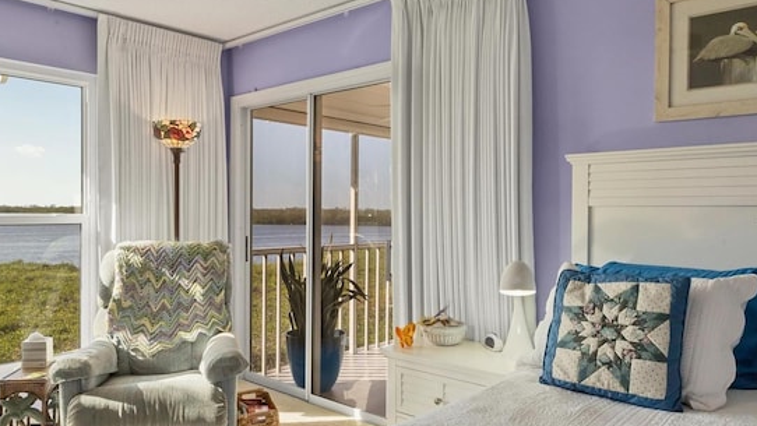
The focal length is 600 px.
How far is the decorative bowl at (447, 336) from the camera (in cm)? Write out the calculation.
Edges: (424, 334), (465, 334)
Physical size ≈ 19.9 cm
Apparent size = 465 − 424 = 41 px
Depth = focal length × physical size / apparent size = 600 × 19.9 / 41 = 291.2 cm
